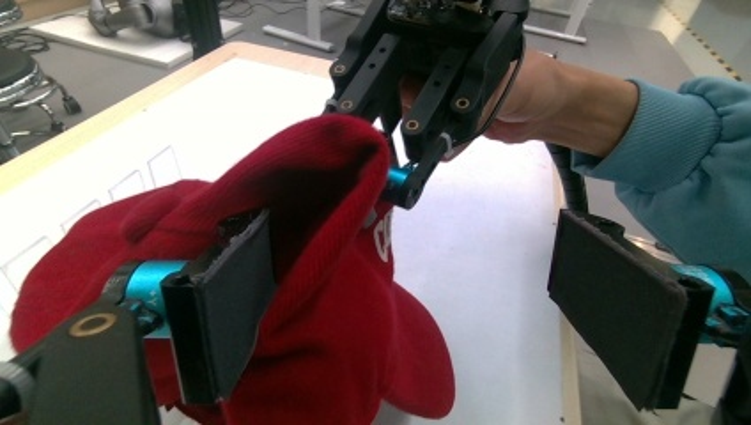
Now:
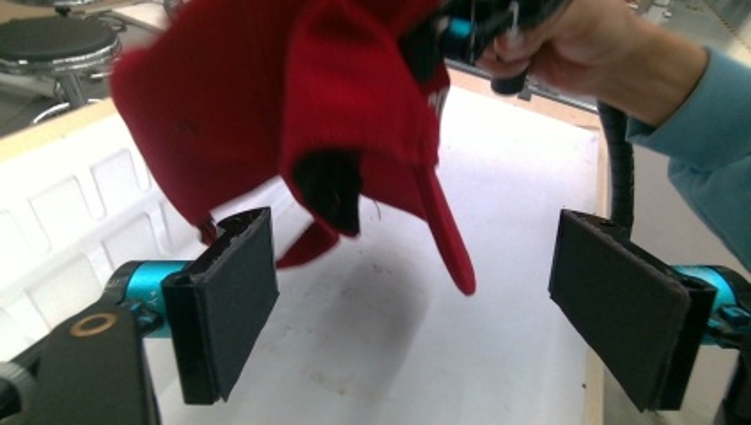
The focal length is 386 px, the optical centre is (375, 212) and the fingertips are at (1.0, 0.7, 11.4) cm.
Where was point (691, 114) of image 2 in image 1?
[629, 149]
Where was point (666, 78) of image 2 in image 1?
[602, 118]
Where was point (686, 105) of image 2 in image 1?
[624, 139]
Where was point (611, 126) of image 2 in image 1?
[556, 152]
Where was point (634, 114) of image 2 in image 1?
[577, 148]
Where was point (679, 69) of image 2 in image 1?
[612, 109]
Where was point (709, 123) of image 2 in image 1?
[647, 156]
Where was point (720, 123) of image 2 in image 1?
[657, 156]
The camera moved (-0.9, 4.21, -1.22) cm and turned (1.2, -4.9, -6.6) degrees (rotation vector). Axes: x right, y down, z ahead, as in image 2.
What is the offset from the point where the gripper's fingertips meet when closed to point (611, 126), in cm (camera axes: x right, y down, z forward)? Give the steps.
Same point in image 1: (556, 152)
Lens distortion: small
Without the rotation = (556, 152) rotated by (-1.2, 4.9, 6.6) degrees = (603, 182)
Shift in y = 182 - 126 = 56 px
Pixels from centre = 182 - 212 = -30 px
Depth = (focal length · move down - pixels from centre · move ahead) / shift = (386 · 4.21 - (-30) · (-1.22)) / 56 = (1625.06 - 36.6) / 56 = 1588.46 / 56 = 28.4 cm
Right of the camera ≈ 17.6 cm
Down from the camera ≈ -6.4 cm
Offset = (right, down, depth) - fingertips = (17.6, -6.4, 28.4) - (1.0, 0.7, 11.4) = (16.6, -7.1, 17.0) cm
If I closed now, would that point be between the fingertips? no
